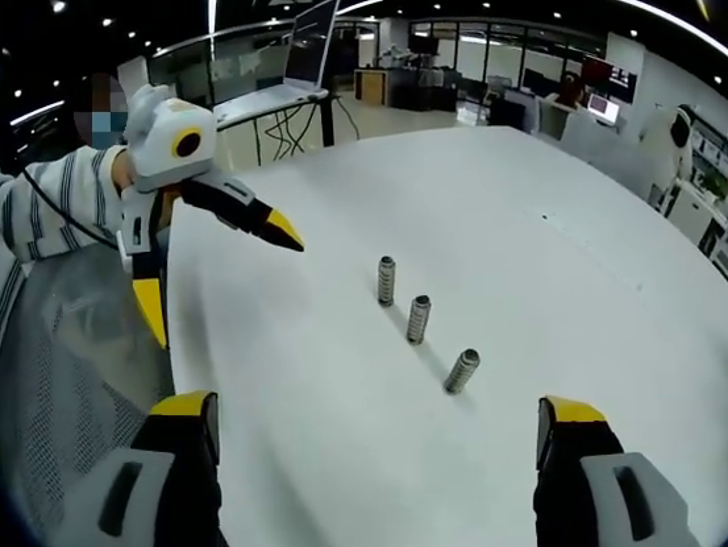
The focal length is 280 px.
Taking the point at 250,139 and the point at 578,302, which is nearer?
the point at 578,302

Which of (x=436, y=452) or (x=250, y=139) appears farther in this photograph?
(x=250, y=139)

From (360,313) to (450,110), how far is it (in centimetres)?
529.4

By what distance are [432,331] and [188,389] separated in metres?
0.25

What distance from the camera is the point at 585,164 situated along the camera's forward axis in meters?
0.69

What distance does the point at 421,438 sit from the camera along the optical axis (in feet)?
0.62

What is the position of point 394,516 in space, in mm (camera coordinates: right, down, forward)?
(20, 174, 143)

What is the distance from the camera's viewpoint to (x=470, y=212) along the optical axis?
417 millimetres

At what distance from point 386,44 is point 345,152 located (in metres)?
5.56

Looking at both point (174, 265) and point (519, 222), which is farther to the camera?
point (519, 222)

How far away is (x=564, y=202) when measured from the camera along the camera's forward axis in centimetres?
46.3

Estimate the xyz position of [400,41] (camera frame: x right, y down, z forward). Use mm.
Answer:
(664, -4504, 3993)

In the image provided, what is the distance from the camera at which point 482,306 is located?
281mm

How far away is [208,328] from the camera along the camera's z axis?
0.27m

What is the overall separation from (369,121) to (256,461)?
407.8 cm

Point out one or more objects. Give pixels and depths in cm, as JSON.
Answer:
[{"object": "laptop", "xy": [290, 62], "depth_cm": 62.9}, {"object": "springs", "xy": [419, 318], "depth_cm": 22.4}]

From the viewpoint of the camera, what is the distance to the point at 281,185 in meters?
0.50

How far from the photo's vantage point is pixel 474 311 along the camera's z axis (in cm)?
27.7
